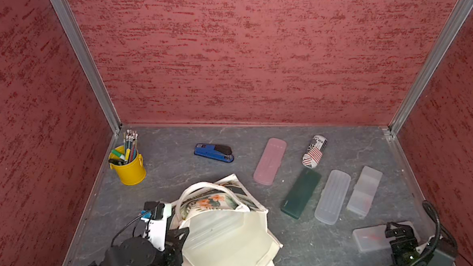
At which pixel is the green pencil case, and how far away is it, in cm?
(302, 192), 103.3 cm
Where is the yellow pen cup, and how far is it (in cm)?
(125, 158), 98.8 cm
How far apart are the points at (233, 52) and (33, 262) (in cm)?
85.6
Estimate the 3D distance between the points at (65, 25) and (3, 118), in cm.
37.8
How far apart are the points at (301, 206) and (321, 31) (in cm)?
57.8
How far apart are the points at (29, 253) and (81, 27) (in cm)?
68.9
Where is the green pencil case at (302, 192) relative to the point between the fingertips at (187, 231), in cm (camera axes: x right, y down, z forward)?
33.7, -4.3, 36.6
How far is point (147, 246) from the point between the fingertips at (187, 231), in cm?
19.3
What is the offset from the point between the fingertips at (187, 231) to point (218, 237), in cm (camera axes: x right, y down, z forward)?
5.2, 7.3, 20.7
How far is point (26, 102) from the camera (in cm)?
75.4
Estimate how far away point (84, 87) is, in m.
1.034
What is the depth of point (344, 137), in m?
1.201
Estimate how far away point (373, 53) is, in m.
1.000
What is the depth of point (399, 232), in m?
0.767
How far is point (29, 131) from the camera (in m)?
0.762
